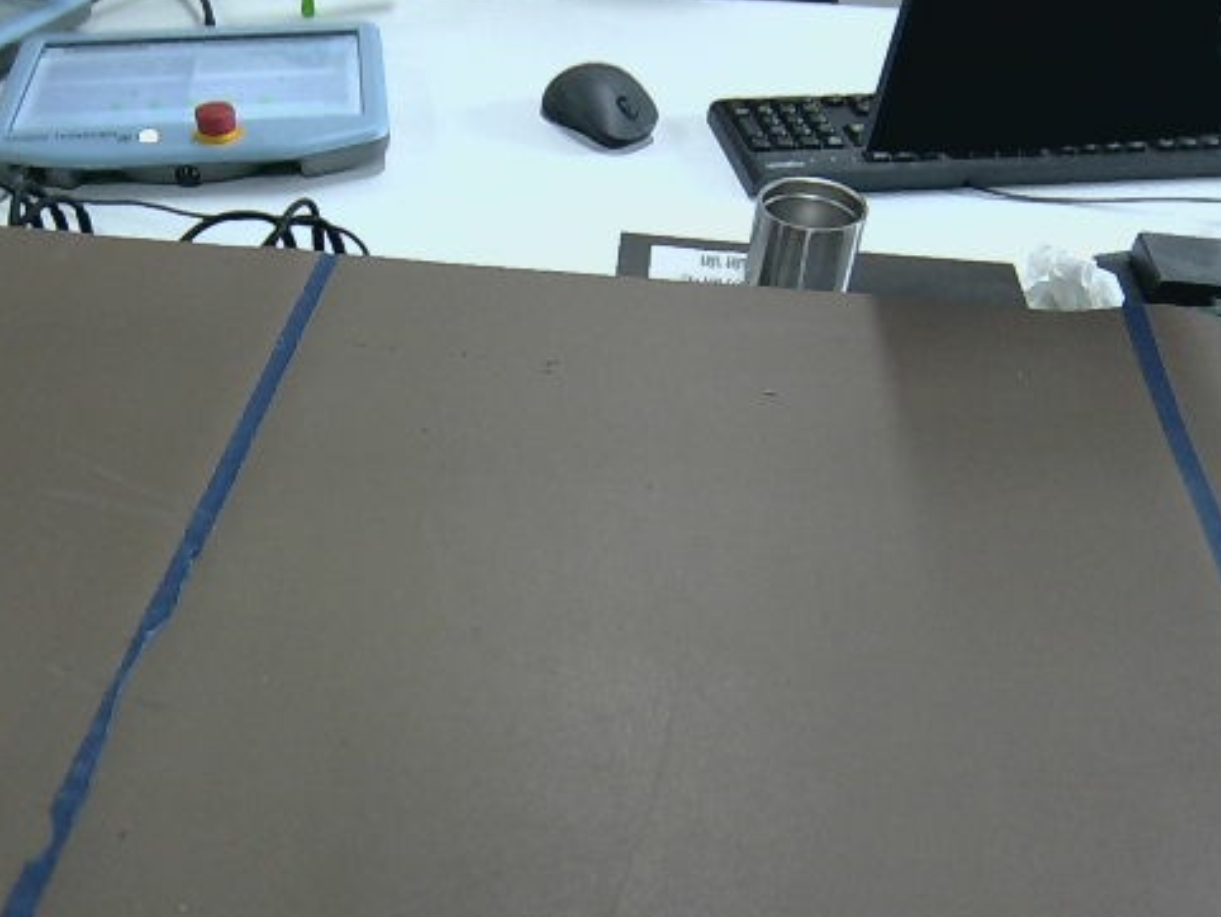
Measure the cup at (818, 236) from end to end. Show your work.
True size ≈ 5.2 cm
Endpoints: (754, 226), (856, 242)
Size in pixels = sqrt((856 - 754)^2 + (242 - 226)^2) = 103 px
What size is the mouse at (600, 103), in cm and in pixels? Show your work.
True size ≈ 9.0 cm
Endpoints: (555, 78), (650, 131)
Size in pixels = sqrt((650 - 555)^2 + (131 - 78)^2) = 109 px
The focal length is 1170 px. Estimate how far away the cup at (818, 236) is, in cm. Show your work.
Depth = focal length * true size / size in pixels = 1170 * 5.2 / 103 = 59.1 cm
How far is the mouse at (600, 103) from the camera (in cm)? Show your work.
Depth = focal length * true size / size in pixels = 1170 * 9.0 / 109 = 96.6 cm
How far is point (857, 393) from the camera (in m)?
0.522
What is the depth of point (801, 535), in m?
0.457
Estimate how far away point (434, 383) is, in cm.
52.2
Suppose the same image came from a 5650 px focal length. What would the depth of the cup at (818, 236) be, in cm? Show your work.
Depth = focal length * true size / size in pixels = 5650 * 5.2 / 103 = 285.2 cm
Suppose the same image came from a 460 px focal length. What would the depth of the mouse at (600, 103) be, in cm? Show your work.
Depth = focal length * true size / size in pixels = 460 * 9.0 / 109 = 38.0 cm
